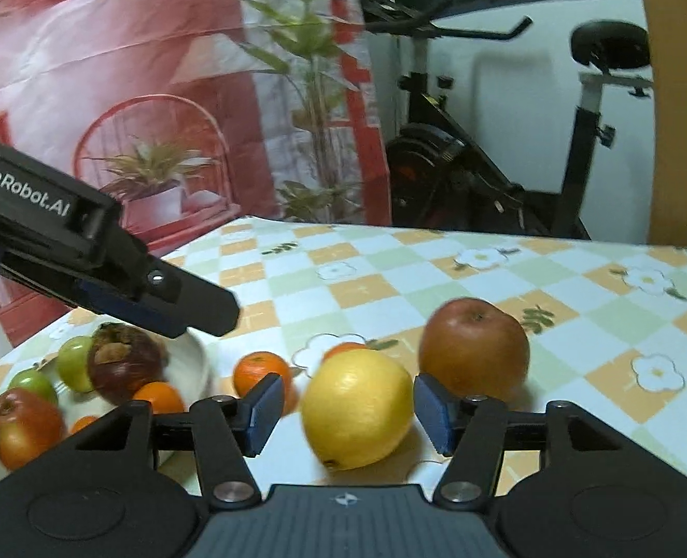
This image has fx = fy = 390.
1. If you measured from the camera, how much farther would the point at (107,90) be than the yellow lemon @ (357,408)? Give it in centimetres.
52.7 cm.
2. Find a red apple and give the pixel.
(474,346)
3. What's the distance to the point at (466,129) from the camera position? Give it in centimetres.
130.4 cm.
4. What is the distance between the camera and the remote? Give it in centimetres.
I don't see a remote.
